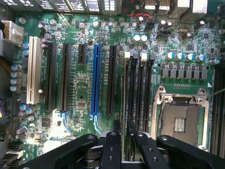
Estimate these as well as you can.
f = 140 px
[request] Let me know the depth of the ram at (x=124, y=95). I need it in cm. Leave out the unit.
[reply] 18.1
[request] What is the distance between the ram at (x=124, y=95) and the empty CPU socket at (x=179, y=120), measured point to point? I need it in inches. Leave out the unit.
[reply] 3.3
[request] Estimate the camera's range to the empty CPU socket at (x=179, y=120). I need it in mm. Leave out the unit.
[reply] 186
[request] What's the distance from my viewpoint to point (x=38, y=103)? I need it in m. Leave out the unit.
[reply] 0.187
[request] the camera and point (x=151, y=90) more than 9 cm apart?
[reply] yep
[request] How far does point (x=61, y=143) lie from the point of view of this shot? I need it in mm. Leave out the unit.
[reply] 186
